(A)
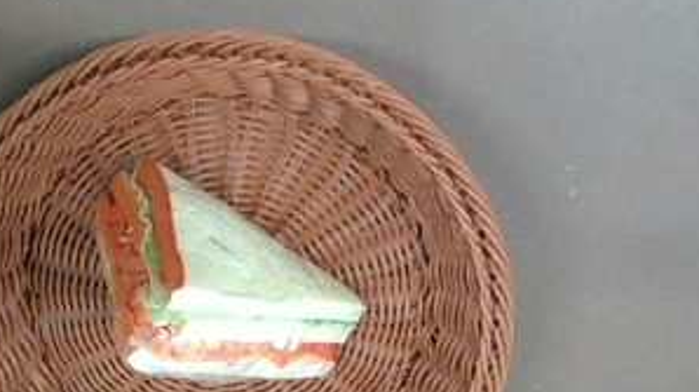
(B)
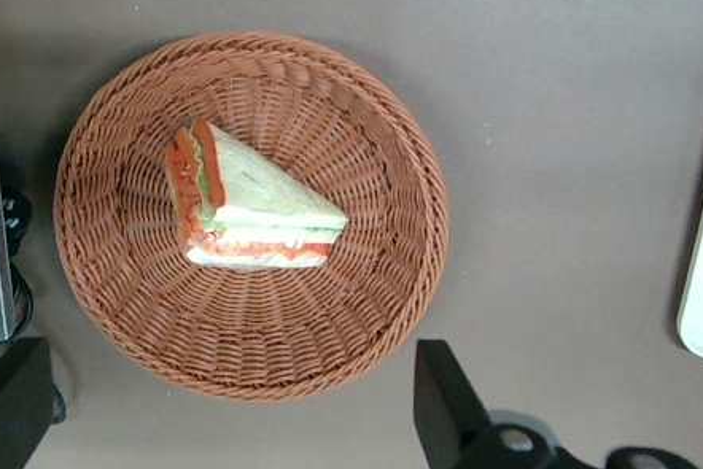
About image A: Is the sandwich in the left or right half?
left

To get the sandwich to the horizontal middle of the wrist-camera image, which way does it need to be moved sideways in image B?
right

